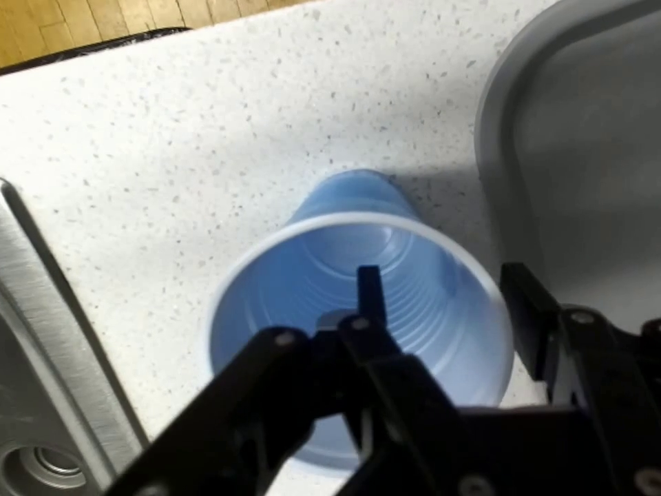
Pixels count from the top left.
Give me the range from the camera to the spot at (540, 273). In metres, please.
=> 0.259
Seen from the camera, which is farther off, the spot at (355, 174) or the spot at (501, 67)?
=> spot at (355, 174)
Can you see whether the spot at (487, 103) or the spot at (102, 180) is farther from the camera?
=> spot at (102, 180)
Where along the depth axis is the spot at (297, 156), counting from the camera, in metres?
=> 0.245
If I'm looking through this camera, how far away is the spot at (628, 45), in metres?
=> 0.215
